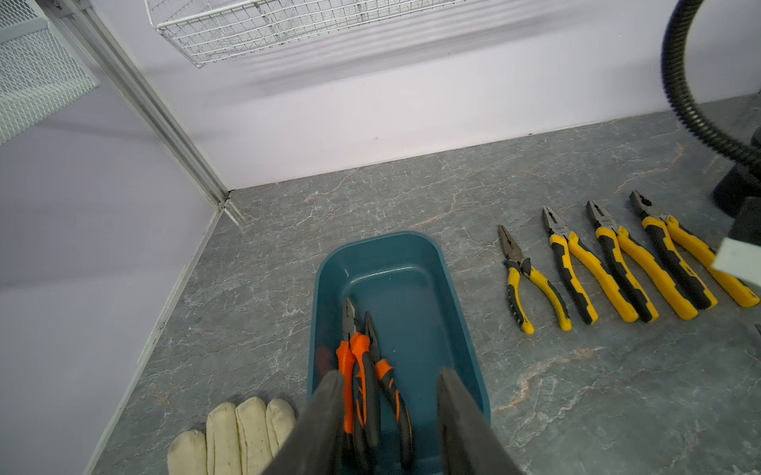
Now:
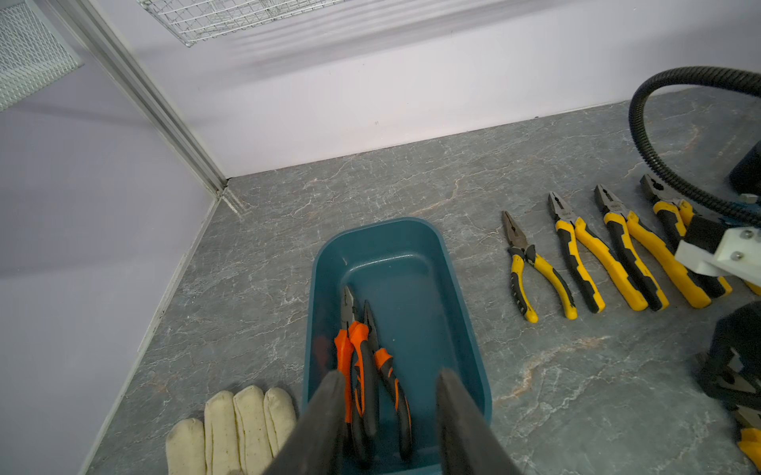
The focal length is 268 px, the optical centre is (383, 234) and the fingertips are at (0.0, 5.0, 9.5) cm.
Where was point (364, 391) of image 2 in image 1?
[366, 403]
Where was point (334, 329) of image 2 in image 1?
[336, 340]
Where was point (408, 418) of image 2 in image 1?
[409, 428]
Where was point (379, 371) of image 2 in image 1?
[380, 382]
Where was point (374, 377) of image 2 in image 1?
[375, 387]
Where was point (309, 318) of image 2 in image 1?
[311, 330]
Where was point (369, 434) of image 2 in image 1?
[371, 445]
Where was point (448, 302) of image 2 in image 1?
[447, 314]
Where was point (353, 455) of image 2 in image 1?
[356, 467]
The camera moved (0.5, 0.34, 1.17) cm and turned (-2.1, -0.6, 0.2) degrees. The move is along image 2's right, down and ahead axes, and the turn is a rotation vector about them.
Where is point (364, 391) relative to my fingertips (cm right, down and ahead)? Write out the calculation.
In image 1: (366, 403)
Lens distortion: small
With the camera's turn undone = (366, 403) rotated by (2.1, 0.6, -0.2) degrees = (370, 390)
Parallax in x = 370 - 364 = 6 px, too small to triangulate
Depth by eye ~ 26.7 cm
Right of the camera ~ -2.0 cm
Down from the camera ~ 14.8 cm
Offset = (right, down, depth) - fingertips = (-2.0, 14.8, 26.7) - (0.0, 5.0, 9.5) = (-2.0, 9.8, 17.2) cm
Would closing now pinch that exact spot? no
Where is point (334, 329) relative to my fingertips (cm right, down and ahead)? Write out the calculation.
In image 1: (336, 340)
Lens distortion: small
With the camera's turn undone = (336, 340) rotated by (2.1, 0.6, -0.2) degrees = (340, 329)
Parallax in x = 340 - 334 = 6 px, too small to triangulate
Depth by eye ~ 33.4 cm
Right of the camera ~ -6.2 cm
Down from the camera ~ 11.2 cm
Offset = (right, down, depth) - fingertips = (-6.2, 11.2, 33.4) - (0.0, 5.0, 9.5) = (-6.2, 6.2, 23.9) cm
Would closing now pinch that exact spot? no
